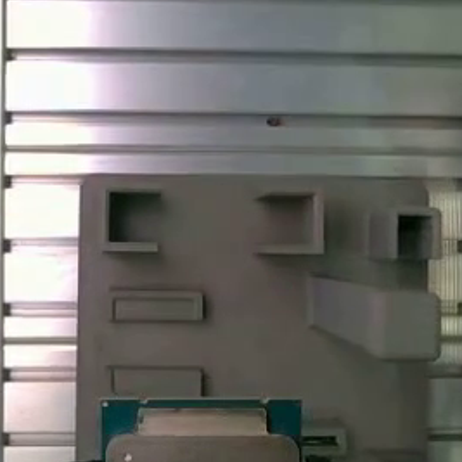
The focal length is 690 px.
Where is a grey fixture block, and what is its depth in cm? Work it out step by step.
Pixel: (390, 324)
Endpoints: (368, 352), (377, 287)
Span in pixels = √((377 - 368)² + (352 - 287)²) = 66 px
Real span ≈ 2.9 cm
Distance = focal length · real span / span in pixels = 690 · 2.9 / 66 = 30.3 cm
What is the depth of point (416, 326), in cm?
28.7
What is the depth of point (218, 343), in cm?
42.3
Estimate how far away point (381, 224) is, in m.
0.40
